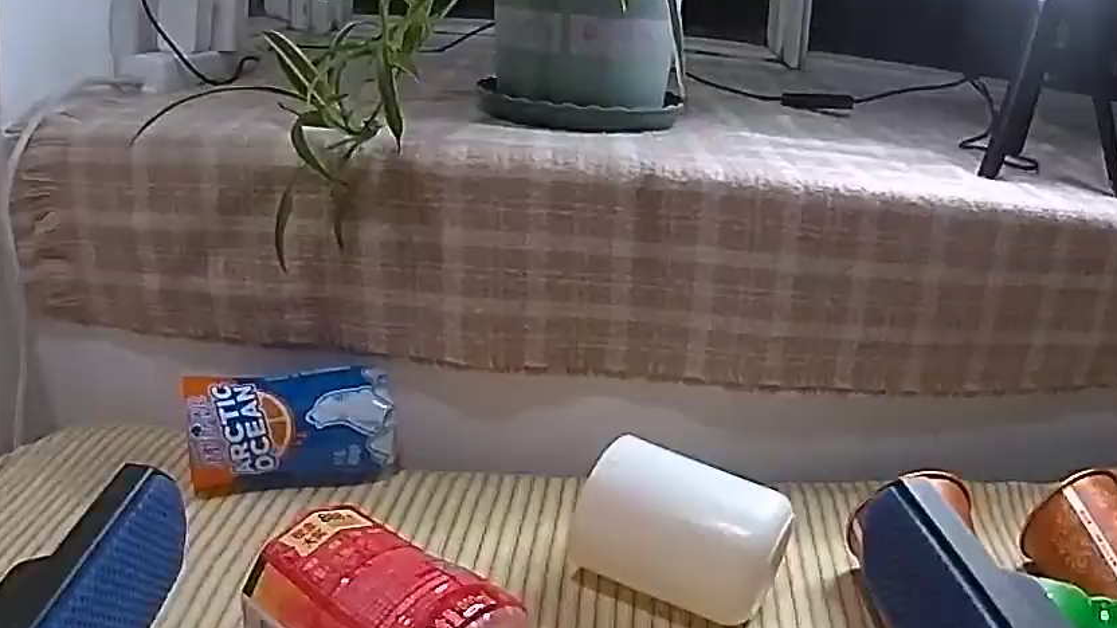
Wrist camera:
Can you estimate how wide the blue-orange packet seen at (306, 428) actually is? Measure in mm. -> Roughly 63 mm.
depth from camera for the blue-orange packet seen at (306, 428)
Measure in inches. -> Estimated at 17.5 in.
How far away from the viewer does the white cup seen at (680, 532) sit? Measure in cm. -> Close to 35.9 cm.
